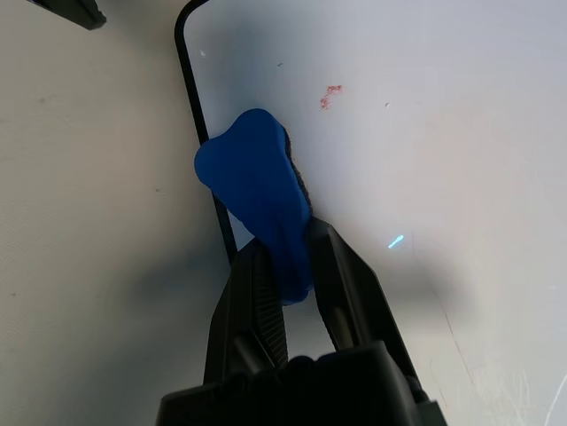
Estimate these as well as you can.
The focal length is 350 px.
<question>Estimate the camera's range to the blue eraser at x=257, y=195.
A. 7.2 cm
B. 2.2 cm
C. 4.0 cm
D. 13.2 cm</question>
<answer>D</answer>
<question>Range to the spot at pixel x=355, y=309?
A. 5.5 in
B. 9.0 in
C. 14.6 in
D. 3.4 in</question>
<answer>D</answer>
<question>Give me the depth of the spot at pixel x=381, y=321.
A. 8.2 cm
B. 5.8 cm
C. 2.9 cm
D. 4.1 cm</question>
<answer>A</answer>
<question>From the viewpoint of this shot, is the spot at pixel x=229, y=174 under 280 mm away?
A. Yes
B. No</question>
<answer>A</answer>
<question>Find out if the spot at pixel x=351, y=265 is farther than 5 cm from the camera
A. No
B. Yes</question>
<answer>B</answer>
